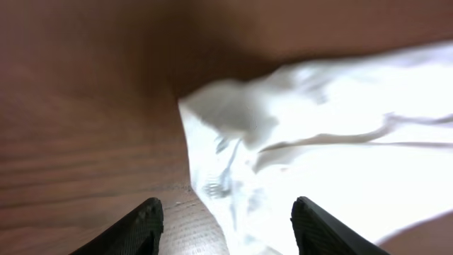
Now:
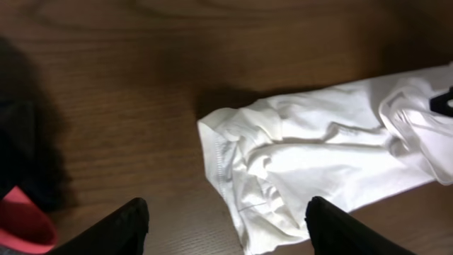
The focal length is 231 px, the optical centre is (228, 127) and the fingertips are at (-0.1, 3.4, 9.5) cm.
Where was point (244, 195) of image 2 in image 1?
[247, 216]
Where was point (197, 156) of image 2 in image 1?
[180, 156]
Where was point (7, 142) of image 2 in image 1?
out of view
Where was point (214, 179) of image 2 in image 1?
[203, 192]
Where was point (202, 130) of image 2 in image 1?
[186, 117]
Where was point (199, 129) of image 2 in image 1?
[182, 115]
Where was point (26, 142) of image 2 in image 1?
out of view
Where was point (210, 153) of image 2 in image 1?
[198, 153]
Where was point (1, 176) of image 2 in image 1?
out of view
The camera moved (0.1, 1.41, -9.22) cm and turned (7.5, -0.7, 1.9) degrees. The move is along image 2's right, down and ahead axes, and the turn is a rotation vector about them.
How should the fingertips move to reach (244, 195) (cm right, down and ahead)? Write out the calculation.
In image 1: (247, 216)
Lens distortion: small
Without the rotation = (247, 216) rotated by (-7.5, 0.7, -1.9) degrees = (255, 252)
Parallax in y = 252 − 195 = 57 px
Pixels from centre = 252 − 127 = 125 px
Depth = (focal length × move down − pixels from centre × move ahead) / parallax = (231 × 1.41 − 125 × (-9.22)) / 57 = (325.71 − (-1152.5)) / 57 = 1478.21 / 57 = 25.9 cm
Right of the camera = (x − centre x) × depth / focal length = (244 − 228) × 25.9 / 231 = 1.8 cm
Down from the camera = (y − centre y) × depth / focal length = (195 − 127) × 25.9 / 231 = 7.6 cm
Offset = (right, down, depth) − fingertips = (1.8, 7.6, 25.9) − (-0.1, 3.4, 9.5) = (1.9, 4.2, 16.4) cm
Is that point where the fingertips would close? no
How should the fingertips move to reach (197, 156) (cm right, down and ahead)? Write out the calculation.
In image 1: (180, 156)
Lens distortion: small
Without the rotation = (180, 156) rotated by (-7.5, 0.7, -1.9) degrees = (183, 189)
Parallax in y = 189 − 156 = 33 px
Pixels from centre = 189 − 127 = 62 px
Depth = (focal length × move down − pixels from centre × move ahead) / parallax = (231 × 1.41 − 62 × (-9.22)) / 33 = (325.71 − (-571.64)) / 33 = 897.35 / 33 = 27.2 cm
Right of the camera = (x − centre x) × depth / focal length = (197 − 228) × 27.2 / 231 = -3.7 cm
Down from the camera = (y − centre y) × depth / focal length = (156 − 127) × 27.2 / 231 = 3.4 cm
Offset = (right, down, depth) − fingertips = (-3.7, 3.4, 27.2) − (-0.1, 3.4, 9.5) = (-3.6, 0.0, 17.7) cm
Is that point where the fingertips would close? no
